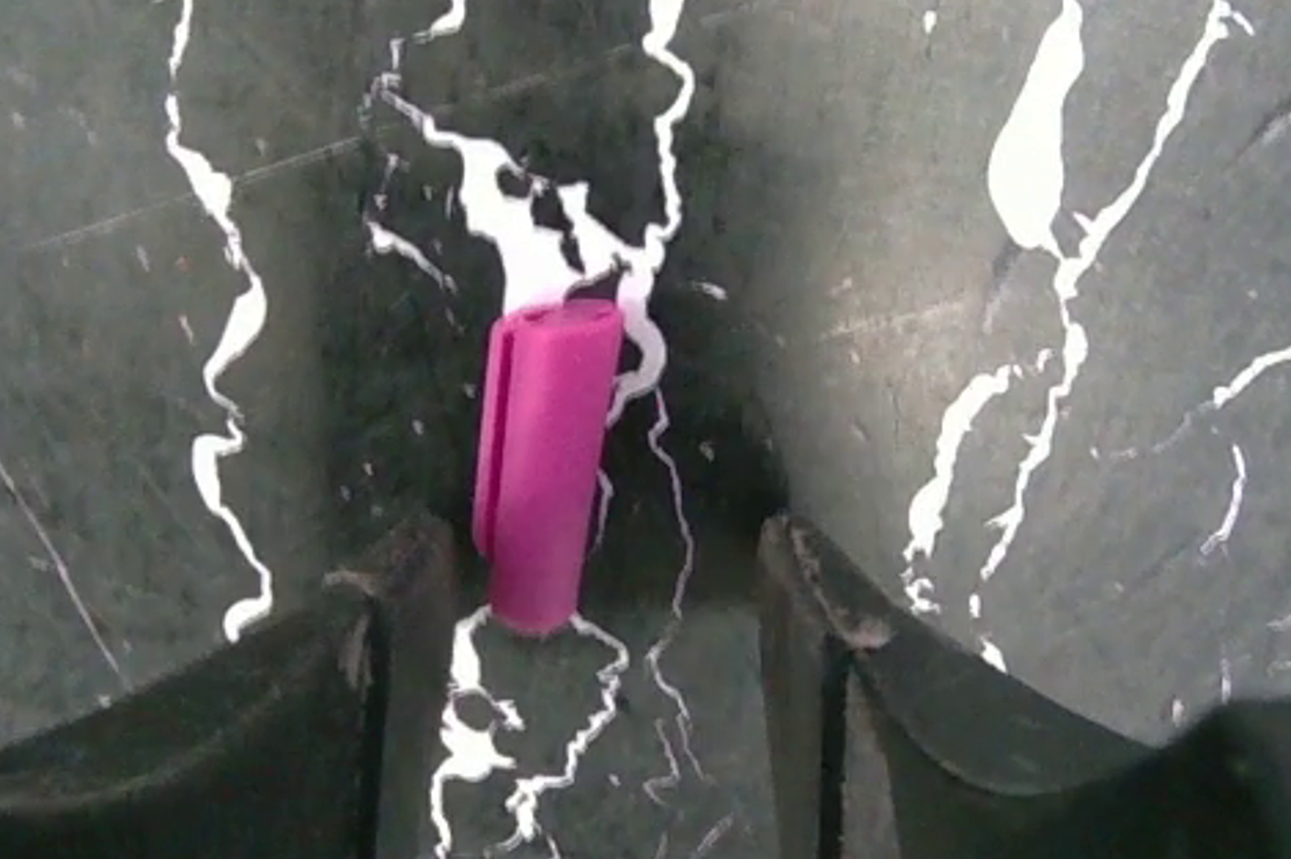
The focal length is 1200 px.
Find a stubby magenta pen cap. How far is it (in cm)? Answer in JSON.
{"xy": [553, 358], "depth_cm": 13.2}
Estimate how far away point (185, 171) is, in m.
0.131
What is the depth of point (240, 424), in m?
0.144
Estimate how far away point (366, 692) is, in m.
0.099
